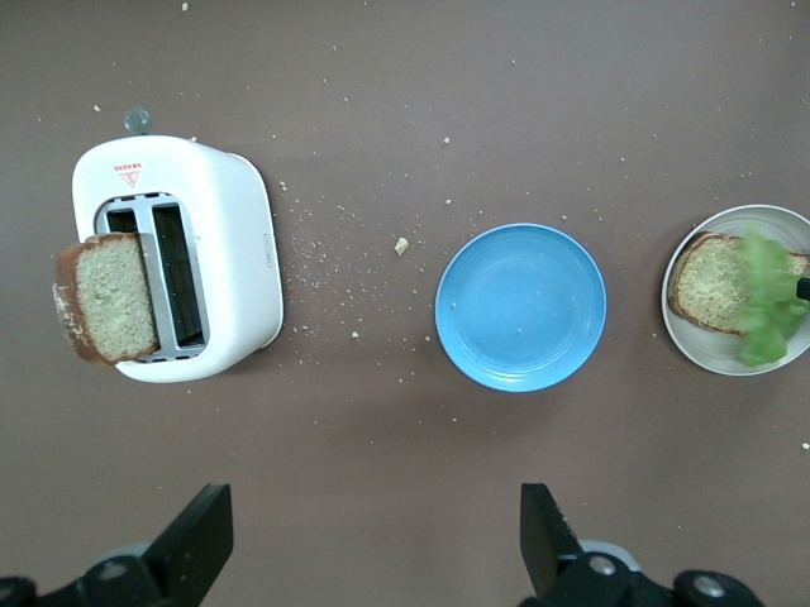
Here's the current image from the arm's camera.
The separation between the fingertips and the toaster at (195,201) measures thirty-five centimetres.
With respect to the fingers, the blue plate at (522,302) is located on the right.
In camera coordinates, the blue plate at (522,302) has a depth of fifty-eight centimetres.
